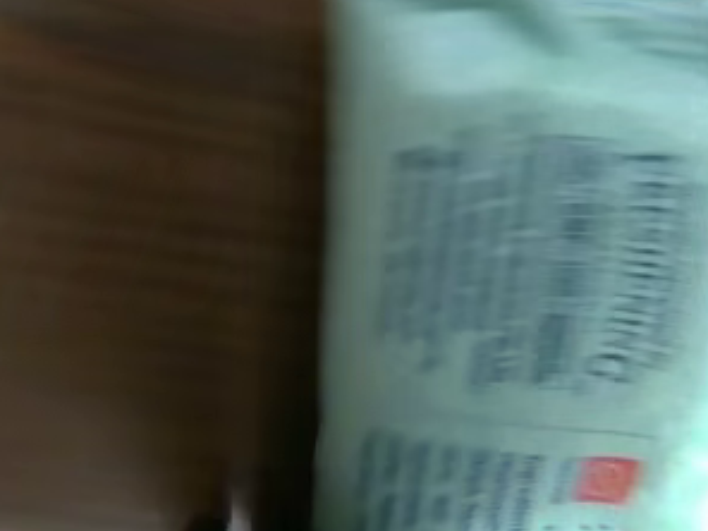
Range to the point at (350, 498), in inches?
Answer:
3.6 inches
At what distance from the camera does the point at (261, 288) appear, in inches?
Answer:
3.4 inches
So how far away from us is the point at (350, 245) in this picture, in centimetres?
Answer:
8.5 centimetres
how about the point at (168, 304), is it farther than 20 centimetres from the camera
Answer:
No
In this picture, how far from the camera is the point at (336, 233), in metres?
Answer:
0.085 metres
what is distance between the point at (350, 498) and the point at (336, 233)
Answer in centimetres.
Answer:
3.1 centimetres
